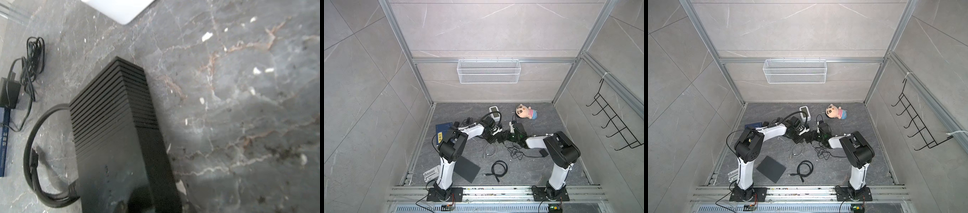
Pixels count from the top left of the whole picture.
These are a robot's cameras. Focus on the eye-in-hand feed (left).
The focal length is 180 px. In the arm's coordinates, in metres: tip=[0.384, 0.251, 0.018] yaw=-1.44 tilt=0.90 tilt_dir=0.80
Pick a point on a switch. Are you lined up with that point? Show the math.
Switch: at (117, 129)
Going straight down, the gripper lands at: (154, 210)
Error right in the picture ≈ -0.024 m
Error up in the picture ≈ 0.042 m
Picture right, in the arm's axes = (cos(yaw), sin(yaw)) = (cos(-1.44), sin(-1.44)) = (0.130, -0.991)
Picture up, in the arm's axes = (-sin(yaw), cos(yaw)) = (0.991, 0.130)
Move = error right * picture right + error up * picture up = -0.024 * (0.130, -0.991) + 0.042 * (0.991, 0.130) = (0.039, 0.029) m
New position = tip + move = (0.384, 0.251) + (0.039, 0.029) = (0.423, 0.280) m
Distance to move = sqrt(0.039^2 + 0.029^2) = 0.049 m
Lined up (within 0.02 m)? 0.049 >= 0.02, so no
